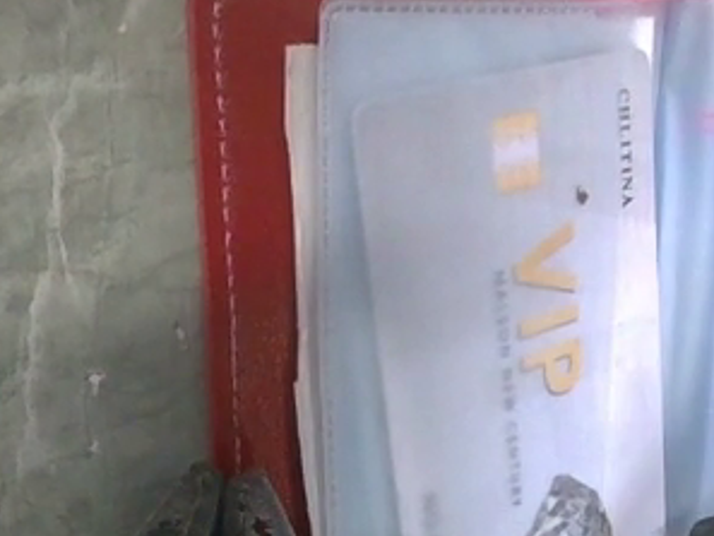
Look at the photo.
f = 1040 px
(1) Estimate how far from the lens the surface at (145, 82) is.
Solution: 0.136 m
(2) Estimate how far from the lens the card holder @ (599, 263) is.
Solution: 0.166 m
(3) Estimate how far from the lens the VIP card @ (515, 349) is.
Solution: 0.160 m
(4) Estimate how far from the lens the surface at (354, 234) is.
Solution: 0.147 m
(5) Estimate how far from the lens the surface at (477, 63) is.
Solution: 0.154 m
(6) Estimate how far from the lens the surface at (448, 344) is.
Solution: 0.154 m
